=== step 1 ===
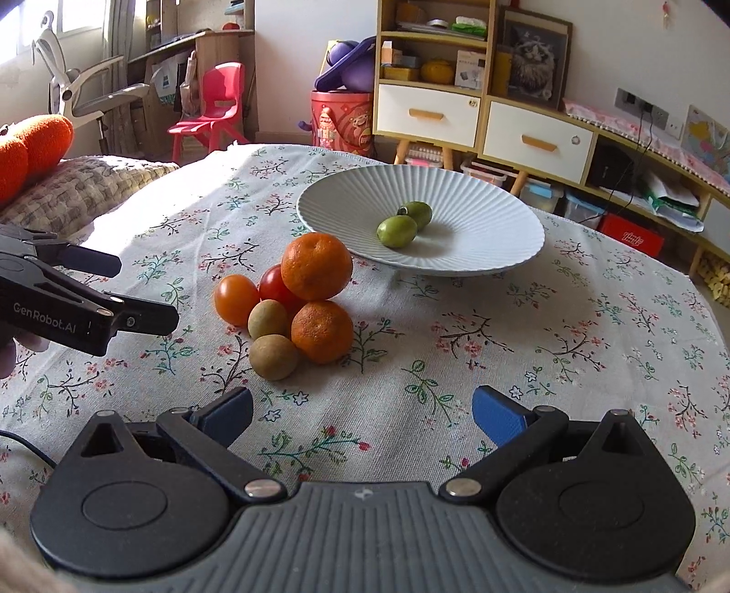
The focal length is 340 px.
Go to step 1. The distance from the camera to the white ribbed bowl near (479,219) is 12 in.
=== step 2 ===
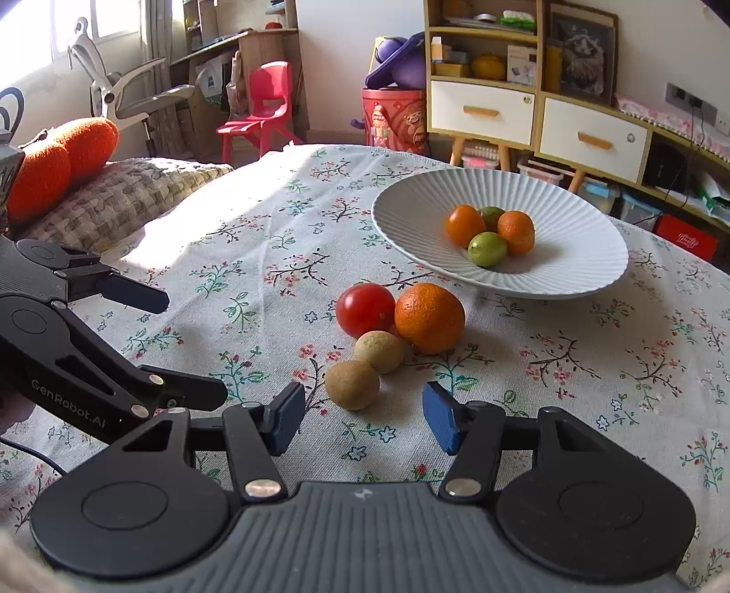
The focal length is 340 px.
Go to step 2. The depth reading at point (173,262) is 11 in.
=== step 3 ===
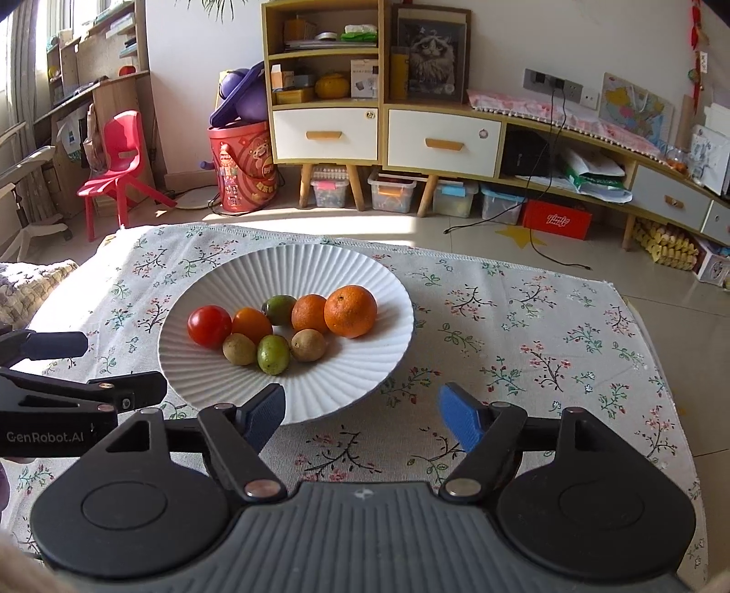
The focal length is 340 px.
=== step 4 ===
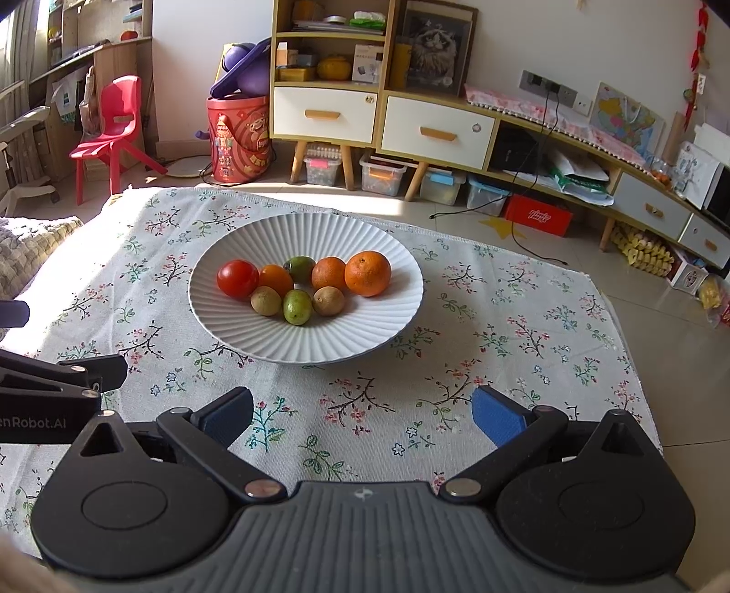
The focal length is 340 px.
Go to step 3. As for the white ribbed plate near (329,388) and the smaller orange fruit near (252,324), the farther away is the smaller orange fruit.
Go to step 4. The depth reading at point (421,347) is 12 in.
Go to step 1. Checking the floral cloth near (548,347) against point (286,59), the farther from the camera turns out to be point (286,59).
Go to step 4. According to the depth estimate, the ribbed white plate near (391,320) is 11 in from the camera.
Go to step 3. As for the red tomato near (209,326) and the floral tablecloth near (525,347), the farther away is the floral tablecloth.
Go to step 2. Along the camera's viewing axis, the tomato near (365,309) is 8 in out.
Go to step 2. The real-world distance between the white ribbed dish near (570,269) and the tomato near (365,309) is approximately 6 in.
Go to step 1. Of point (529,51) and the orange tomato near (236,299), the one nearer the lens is the orange tomato near (236,299).
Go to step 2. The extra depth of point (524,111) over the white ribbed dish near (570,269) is 25 in.
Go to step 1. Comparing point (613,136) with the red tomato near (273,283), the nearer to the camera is the red tomato near (273,283).
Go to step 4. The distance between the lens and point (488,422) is 4 in.
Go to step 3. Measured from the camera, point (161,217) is 50 in away.
